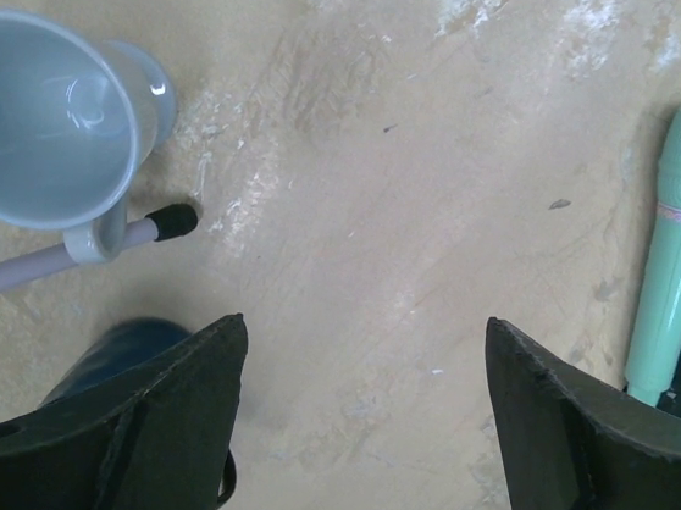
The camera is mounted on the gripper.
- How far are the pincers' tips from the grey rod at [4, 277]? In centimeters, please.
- 19.6 centimeters away.
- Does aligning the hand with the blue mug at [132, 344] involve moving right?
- No.
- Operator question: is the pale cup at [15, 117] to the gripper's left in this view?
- Yes.
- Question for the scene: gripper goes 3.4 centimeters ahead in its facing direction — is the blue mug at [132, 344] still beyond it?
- Yes.
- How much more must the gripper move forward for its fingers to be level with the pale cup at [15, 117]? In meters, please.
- 0.119 meters along the approach axis.
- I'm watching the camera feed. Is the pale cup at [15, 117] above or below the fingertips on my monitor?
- The pale cup at [15, 117] appears above the fingertips in the image.
